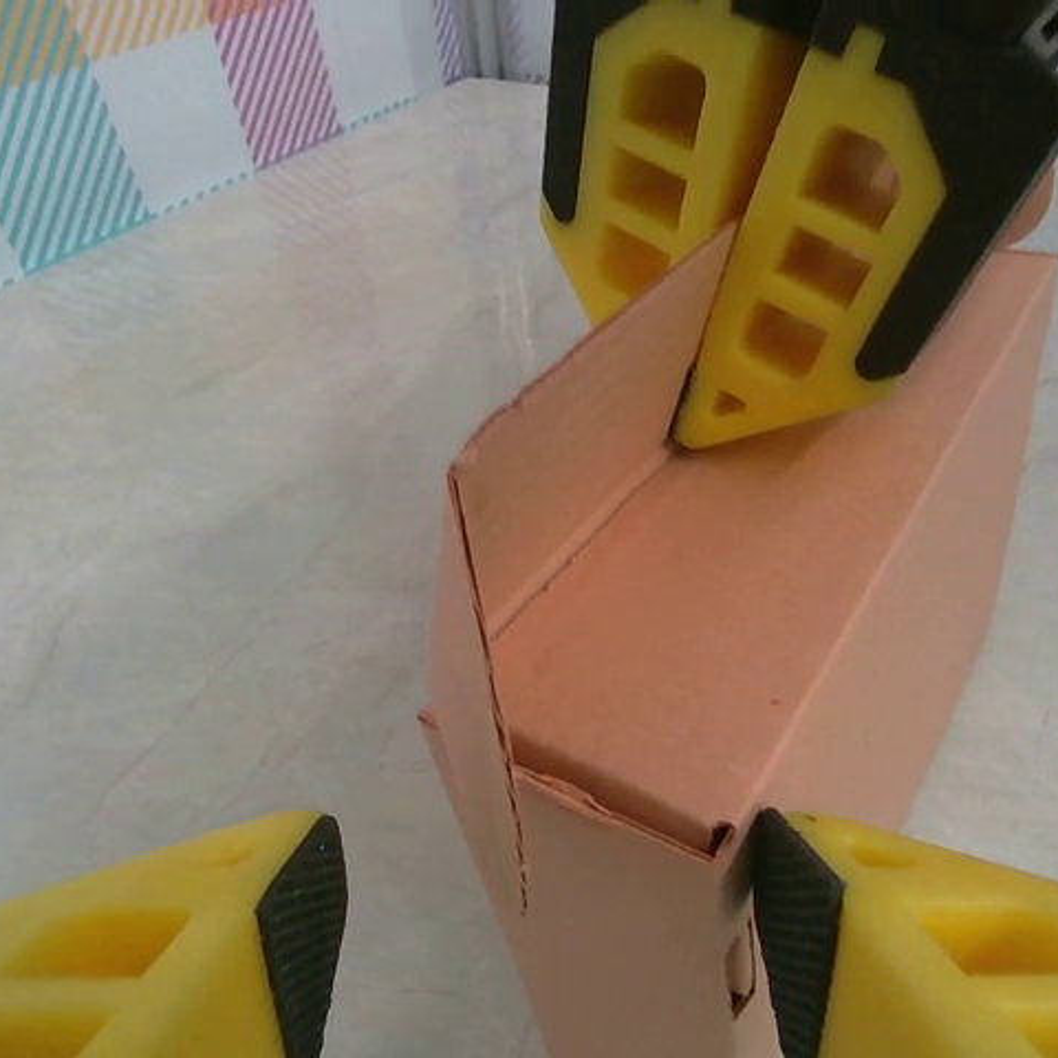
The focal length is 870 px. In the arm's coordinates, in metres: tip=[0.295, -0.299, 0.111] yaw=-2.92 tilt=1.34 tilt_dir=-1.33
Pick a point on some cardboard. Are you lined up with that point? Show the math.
Cardboard: at (684, 640)
Spot straight below the gripper: (552, 873)
Offset right in the image: about 0.016 m
Offset up in the image: about 0.023 m
Image right, in the arm's axes = (cos(yaw), sin(yaw)) = (cos(-2.92), sin(-2.92)) = (-0.976, -0.220)
Image up, in the arm's axes = (-sin(yaw), cos(yaw)) = (0.220, -0.976)
Move = offset right * image right + offset up * image up = 0.016 * (-0.976, -0.220) + 0.023 * (0.220, -0.976) = (-0.011, -0.026) m
New position = tip + move = (0.295, -0.299) + (-0.011, -0.026) = (0.284, -0.325) m
Length of the move = sqrt((-0.011)^2 + (-0.026)^2) = 0.028 m
Lined up (within 0.02 m)? 0.028 >= 0.02, so no
